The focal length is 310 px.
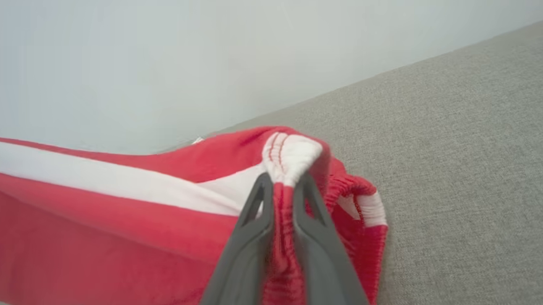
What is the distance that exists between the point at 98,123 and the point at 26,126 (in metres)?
0.218

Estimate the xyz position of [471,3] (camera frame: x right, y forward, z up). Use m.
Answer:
(0.316, 0.464, 0.237)

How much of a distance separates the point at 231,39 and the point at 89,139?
1.503 feet

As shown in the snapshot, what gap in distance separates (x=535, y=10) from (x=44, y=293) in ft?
2.305

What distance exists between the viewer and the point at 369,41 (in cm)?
52.9

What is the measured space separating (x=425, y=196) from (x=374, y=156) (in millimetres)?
61

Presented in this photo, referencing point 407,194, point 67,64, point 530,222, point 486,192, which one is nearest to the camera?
point 530,222

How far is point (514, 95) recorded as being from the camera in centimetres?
22.5

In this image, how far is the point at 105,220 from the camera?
167 millimetres

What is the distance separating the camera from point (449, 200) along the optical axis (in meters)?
0.174

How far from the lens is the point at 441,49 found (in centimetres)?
50.7

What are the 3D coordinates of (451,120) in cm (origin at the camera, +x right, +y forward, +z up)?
(14.3, 23.1, 2.6)

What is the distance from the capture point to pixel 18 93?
758 millimetres

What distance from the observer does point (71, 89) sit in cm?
71.8

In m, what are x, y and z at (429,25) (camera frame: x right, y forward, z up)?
(0.262, 0.494, 0.212)

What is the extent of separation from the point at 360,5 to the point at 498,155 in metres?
0.403

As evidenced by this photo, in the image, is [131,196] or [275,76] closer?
[131,196]

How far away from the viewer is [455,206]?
168mm

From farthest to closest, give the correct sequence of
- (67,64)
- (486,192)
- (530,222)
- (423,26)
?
(67,64), (423,26), (486,192), (530,222)

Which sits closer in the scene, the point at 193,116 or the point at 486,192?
the point at 486,192

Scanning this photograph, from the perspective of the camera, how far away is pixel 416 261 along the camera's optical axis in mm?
153

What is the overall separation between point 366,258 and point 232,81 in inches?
20.34

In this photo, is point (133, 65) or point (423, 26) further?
point (133, 65)
